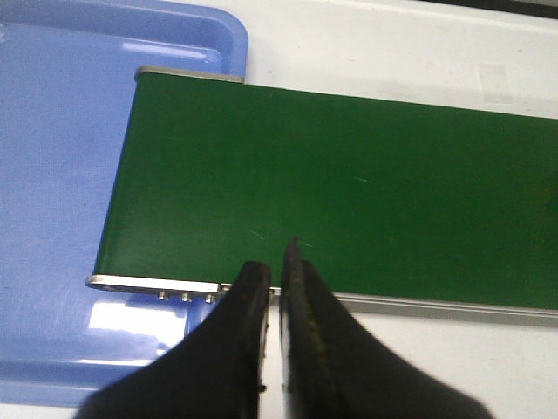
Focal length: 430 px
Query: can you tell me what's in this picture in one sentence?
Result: a long flat panel with metal edges lies across the view next to a shallow tray on a pale surface, with a blurry dark gripper at the bottom.
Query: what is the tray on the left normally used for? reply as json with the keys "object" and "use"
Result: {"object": "tray", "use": "holding or carrying items"}
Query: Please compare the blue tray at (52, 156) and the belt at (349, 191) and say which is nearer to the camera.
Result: The belt, by the look of it.
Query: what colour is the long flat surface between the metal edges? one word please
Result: green
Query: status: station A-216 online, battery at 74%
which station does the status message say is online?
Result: the station that's online is A-216.
